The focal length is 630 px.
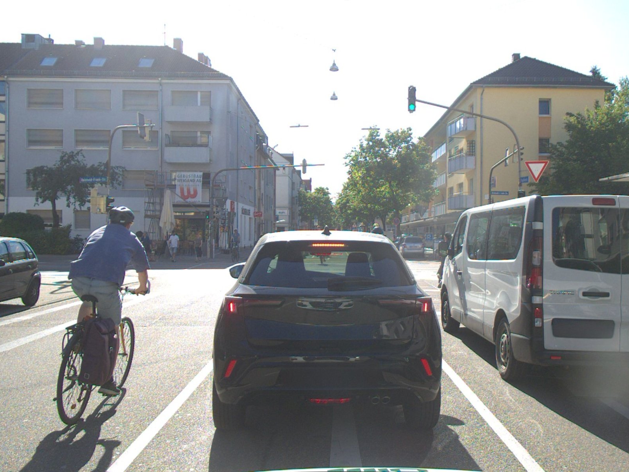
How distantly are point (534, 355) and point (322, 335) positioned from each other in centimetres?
269

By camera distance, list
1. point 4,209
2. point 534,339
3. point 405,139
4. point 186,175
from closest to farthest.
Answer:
point 534,339 < point 186,175 < point 4,209 < point 405,139

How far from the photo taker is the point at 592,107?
46.3 metres

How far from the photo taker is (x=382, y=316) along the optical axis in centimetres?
448

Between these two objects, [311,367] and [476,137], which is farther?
[476,137]

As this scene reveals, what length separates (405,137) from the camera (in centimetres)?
5620

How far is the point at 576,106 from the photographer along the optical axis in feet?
152

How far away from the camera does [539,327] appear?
6.06 meters

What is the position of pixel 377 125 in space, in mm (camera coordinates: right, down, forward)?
(5639, -9473, 56735)

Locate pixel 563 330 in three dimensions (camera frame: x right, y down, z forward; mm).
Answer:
(2436, 882, 6122)

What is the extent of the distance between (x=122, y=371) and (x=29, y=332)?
4.80m

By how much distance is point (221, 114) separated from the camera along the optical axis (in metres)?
47.1

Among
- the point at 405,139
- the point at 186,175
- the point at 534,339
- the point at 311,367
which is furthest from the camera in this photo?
the point at 405,139

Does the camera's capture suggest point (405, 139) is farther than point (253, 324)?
Yes

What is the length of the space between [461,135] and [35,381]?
46.5 m

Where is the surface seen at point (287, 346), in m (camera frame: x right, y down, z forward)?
(-0.19, 0.77, 4.66)

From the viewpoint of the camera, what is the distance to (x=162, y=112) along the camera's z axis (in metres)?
47.2

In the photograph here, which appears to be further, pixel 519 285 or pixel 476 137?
pixel 476 137

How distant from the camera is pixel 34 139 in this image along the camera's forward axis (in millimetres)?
47701

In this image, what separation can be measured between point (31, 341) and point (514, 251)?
6.97 metres

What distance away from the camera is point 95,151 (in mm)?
47317

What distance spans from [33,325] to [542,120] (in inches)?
1679

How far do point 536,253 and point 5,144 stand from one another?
5019 cm
